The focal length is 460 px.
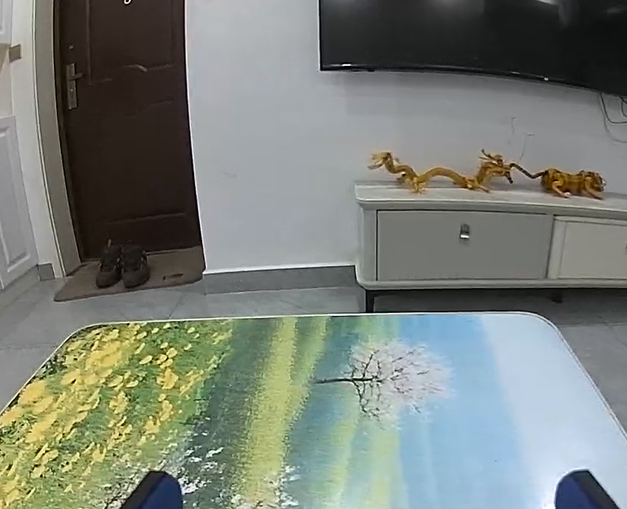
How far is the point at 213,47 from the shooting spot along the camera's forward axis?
152.2 centimetres

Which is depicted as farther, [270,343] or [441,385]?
[270,343]

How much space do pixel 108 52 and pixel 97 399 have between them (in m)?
2.30

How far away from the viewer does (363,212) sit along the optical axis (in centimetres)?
138.1

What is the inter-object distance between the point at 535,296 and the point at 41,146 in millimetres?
2423

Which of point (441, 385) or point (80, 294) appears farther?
point (80, 294)

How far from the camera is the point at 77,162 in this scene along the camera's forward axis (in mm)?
2305

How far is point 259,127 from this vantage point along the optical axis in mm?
1607

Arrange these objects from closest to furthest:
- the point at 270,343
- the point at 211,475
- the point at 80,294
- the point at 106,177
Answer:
the point at 211,475
the point at 270,343
the point at 80,294
the point at 106,177

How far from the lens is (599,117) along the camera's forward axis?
4.861ft

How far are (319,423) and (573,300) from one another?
1.54 m

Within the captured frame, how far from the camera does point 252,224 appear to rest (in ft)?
5.69

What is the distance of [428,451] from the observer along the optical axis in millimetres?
296

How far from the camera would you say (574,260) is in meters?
1.38

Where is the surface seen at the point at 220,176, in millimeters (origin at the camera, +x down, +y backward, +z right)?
(-297, -1679, -346)

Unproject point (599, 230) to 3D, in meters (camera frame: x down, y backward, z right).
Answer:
(-0.117, -1.340, 0.951)

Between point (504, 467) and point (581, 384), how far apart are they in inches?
5.40

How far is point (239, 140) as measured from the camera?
163.0 cm

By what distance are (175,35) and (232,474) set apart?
228.7 cm

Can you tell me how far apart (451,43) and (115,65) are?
1684 millimetres

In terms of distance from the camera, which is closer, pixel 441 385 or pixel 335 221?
pixel 441 385

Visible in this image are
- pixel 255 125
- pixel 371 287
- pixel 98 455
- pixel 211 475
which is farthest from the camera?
pixel 255 125

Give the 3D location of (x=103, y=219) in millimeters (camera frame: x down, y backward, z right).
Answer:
(-235, -2399, -1179)
